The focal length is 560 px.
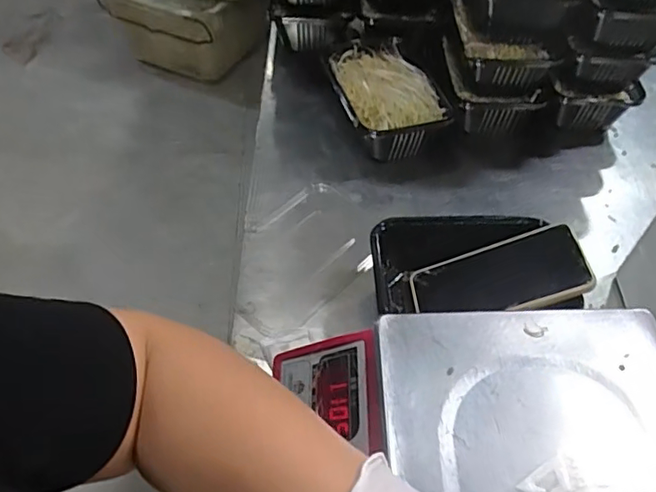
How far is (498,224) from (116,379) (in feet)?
1.186

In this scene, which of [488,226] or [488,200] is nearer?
[488,226]

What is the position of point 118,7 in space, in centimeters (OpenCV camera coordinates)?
(-69.0, -79.2, 189.9)

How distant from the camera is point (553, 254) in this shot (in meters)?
0.492

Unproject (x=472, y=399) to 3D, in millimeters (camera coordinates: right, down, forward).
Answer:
(99, 106, 376)

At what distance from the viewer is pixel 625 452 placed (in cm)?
35.2

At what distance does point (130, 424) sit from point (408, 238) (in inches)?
12.19

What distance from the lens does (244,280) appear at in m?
0.569

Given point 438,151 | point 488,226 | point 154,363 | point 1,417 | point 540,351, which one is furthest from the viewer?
point 438,151

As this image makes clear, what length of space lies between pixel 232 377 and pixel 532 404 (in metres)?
0.207

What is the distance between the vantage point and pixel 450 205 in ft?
2.054

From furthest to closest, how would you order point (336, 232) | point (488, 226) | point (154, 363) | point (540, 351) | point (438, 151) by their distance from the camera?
1. point (438, 151)
2. point (336, 232)
3. point (488, 226)
4. point (540, 351)
5. point (154, 363)

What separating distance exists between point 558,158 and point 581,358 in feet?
1.170

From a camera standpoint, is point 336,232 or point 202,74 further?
point 202,74

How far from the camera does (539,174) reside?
0.652 meters

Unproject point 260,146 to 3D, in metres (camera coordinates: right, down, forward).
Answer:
(-0.082, -0.123, 0.692)

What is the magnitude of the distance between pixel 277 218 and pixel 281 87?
0.247 m

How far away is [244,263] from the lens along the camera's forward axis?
58.1 centimetres

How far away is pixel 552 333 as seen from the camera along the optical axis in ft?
1.325

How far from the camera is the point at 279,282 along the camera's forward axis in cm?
56.3

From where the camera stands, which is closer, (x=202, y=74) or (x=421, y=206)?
(x=421, y=206)

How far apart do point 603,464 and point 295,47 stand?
64.3cm

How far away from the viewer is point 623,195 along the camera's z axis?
628 mm
